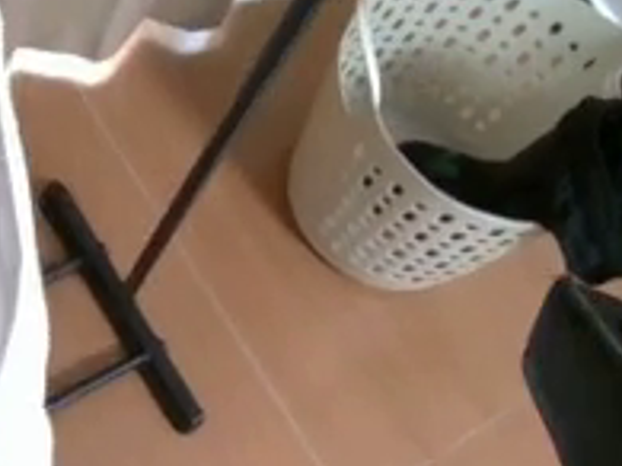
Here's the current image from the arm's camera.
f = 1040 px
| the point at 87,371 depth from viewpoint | 1.37 meters |
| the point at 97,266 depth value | 1.42 meters |
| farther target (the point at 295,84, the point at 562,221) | the point at 295,84 |
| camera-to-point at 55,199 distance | 1.44 meters |
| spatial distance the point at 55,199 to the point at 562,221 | 0.66 meters |
